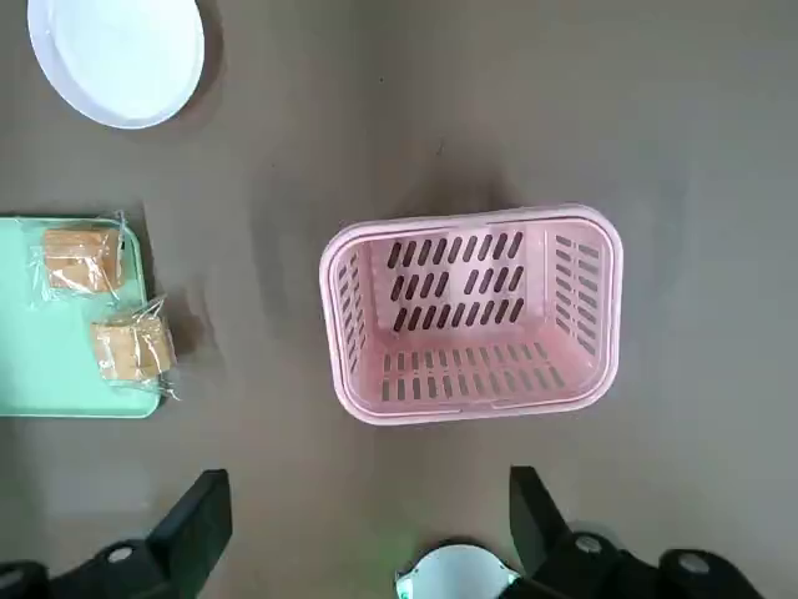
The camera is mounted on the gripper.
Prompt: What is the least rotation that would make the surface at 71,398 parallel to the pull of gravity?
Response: 89 deg

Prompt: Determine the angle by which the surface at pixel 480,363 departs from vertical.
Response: 4 deg

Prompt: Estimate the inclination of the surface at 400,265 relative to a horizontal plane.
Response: 1 deg

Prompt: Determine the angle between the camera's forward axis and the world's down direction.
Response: 16 deg

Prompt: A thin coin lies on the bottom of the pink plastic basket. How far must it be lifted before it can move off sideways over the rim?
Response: 156 mm

